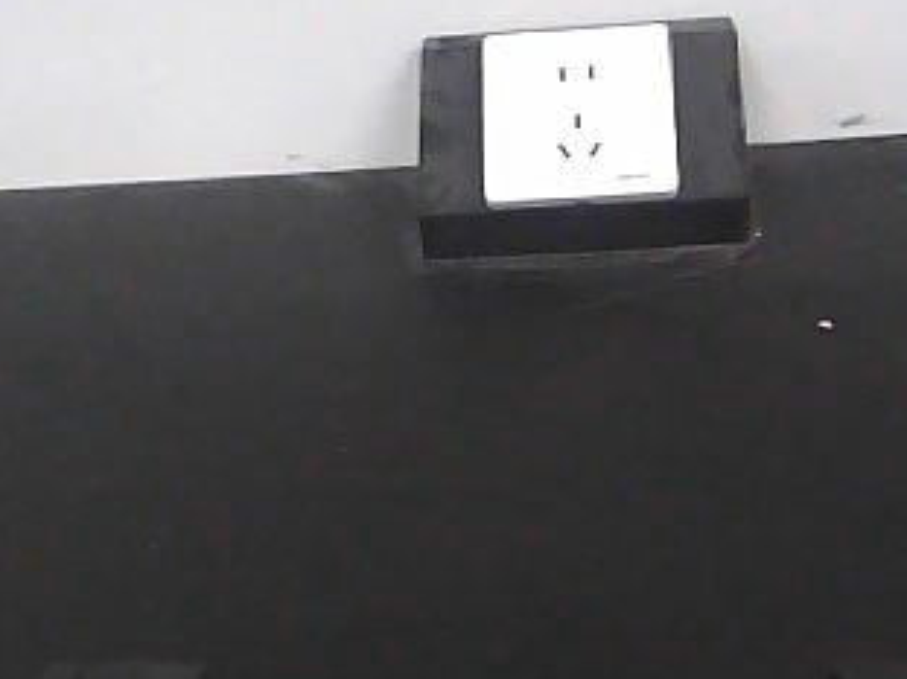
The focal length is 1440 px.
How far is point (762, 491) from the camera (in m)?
0.52
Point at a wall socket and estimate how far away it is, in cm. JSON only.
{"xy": [578, 97], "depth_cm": 65.3}
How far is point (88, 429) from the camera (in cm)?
58.4
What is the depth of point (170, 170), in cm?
73.6
